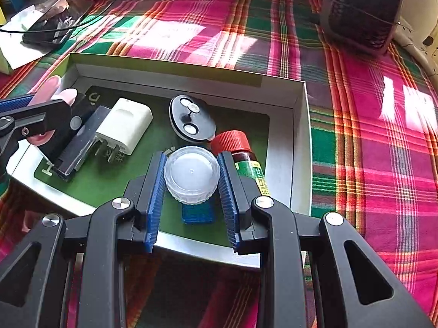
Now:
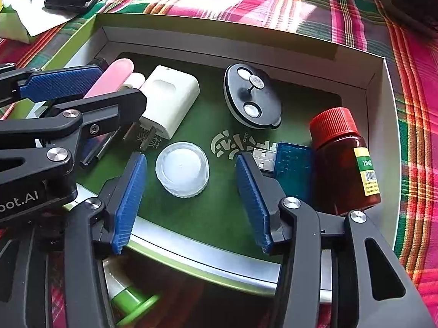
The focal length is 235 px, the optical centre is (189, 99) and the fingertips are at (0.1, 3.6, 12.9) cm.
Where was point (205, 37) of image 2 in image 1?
[156, 73]
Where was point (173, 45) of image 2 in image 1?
[132, 80]
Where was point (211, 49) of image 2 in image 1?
[161, 83]
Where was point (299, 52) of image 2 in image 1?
[232, 83]
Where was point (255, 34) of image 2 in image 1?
[194, 71]
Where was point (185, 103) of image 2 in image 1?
[141, 127]
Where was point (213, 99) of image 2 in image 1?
[163, 122]
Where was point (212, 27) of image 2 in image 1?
[161, 67]
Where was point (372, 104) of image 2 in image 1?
[296, 120]
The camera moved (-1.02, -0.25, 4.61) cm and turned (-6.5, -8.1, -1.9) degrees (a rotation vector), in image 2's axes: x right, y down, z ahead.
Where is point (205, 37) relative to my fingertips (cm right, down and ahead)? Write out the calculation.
In image 1: (156, 73)
Lens distortion: small
With the camera's turn undone = (156, 73) rotated by (6.5, 8.1, 1.9) degrees = (190, 45)
Shift in x = 190 − 205 = -15 px
Pixels from centre = 190 − 189 = 1 px
Depth = (focal length × move right − pixels from centre × move ahead) ÷ shift = (235 × (-1.02) − 1 × 4.61) ÷ (-15) = (-239.7 − 4.61) ÷ (-15) = -244.31 ÷ (-15) = 16.3 cm
Right of the camera ≈ 1.2 cm
Down from the camera ≈ -4.5 cm
Offset = (right, down, depth) − fingertips = (1.2, -4.5, 16.3) − (0.1, 3.6, 12.9) = (1.1, -8.1, 3.4) cm
If I closed now, would that point be between the fingertips? no
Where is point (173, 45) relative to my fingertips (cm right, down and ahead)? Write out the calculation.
In image 1: (132, 80)
Lens distortion: small
With the camera's turn undone = (132, 80) rotated by (6.5, 8.1, 1.9) degrees = (167, 52)
Shift in y = 52 − 45 = 7 px, too small to triangulate
Depth by eye ≈ 19.0 cm
Right of the camera = (x − centre x) × depth ÷ focal length = (173 − 189) × 19.0 ÷ 235 = -1.3 cm
Down from the camera = (y − centre y) × depth ÷ focal length = (45 − 99) × 19.0 ÷ 235 = -4.4 cm
Offset = (right, down, depth) − fingertips = (-1.3, -4.4, 19.0) − (0.1, 3.6, 12.9) = (-1.4, -8.0, 6.1) cm
If I closed now, would that point be between the fingertips? no
